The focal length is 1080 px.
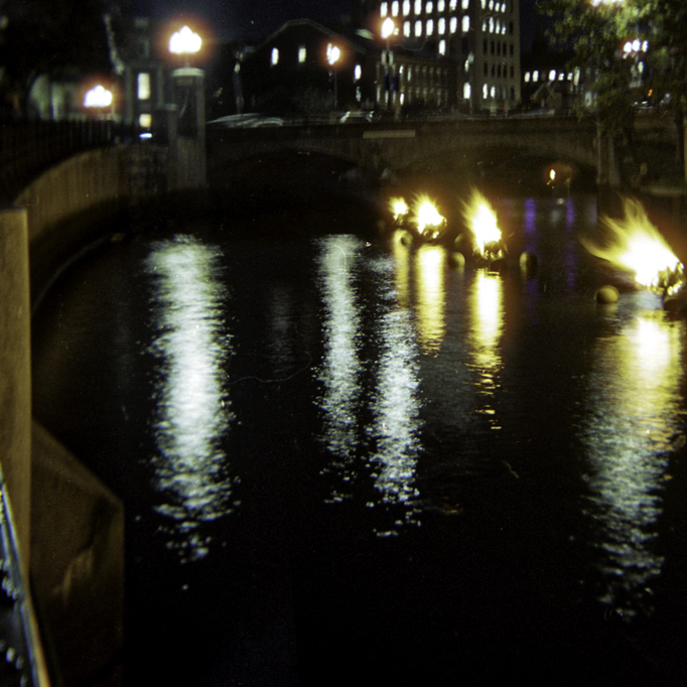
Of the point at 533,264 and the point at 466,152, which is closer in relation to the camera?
the point at 533,264

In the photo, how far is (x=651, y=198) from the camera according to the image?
136 ft

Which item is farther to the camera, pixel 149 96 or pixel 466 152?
pixel 466 152

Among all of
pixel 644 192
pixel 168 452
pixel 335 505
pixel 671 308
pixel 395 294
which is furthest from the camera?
pixel 644 192

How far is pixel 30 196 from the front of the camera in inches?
724

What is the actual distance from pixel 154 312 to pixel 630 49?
27.1 metres

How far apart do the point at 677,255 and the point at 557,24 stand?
16.0 metres

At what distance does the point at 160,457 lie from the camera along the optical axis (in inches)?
326

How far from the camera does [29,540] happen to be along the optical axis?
397cm

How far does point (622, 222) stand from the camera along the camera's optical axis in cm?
3497

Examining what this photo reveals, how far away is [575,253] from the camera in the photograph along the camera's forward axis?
24679 millimetres

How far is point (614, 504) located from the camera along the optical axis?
22.8 ft

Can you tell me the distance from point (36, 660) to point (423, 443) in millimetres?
6378

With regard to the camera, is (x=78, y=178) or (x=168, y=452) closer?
(x=168, y=452)

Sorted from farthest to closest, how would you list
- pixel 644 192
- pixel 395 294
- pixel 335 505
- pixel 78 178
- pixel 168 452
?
pixel 644 192 → pixel 78 178 → pixel 395 294 → pixel 168 452 → pixel 335 505

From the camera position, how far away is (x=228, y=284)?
20139mm

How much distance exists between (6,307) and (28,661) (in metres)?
1.33

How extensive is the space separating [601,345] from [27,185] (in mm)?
10279

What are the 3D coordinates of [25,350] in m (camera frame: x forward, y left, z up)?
(3.59, 1.05, -0.02)

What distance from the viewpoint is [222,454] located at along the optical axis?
8372 mm

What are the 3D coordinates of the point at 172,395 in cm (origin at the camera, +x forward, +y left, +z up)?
(1047, 164, -50)

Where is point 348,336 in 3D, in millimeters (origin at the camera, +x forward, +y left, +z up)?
(13895, -58, 85)

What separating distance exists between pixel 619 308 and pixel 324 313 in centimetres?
433
